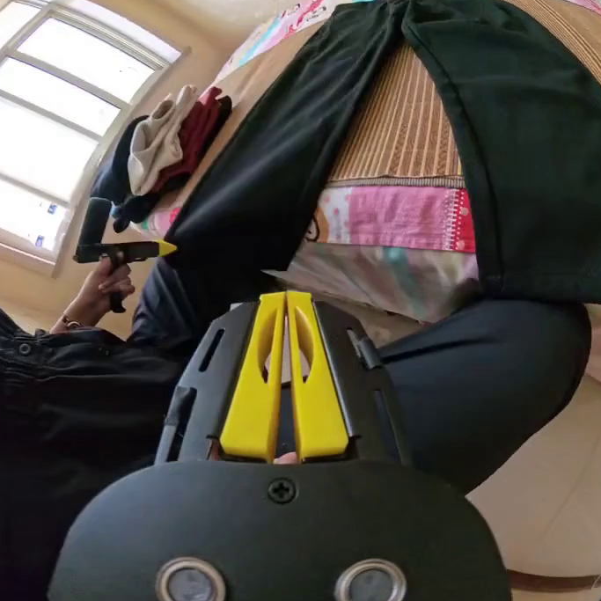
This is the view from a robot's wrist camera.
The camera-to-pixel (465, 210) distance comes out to 23.6 centimetres.
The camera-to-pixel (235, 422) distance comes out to 6.3 centimetres.
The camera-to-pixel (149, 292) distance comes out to 59.2 centimetres.
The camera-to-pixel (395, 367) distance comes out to 24.2 centimetres.
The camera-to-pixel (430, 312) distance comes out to 47.5 centimetres.
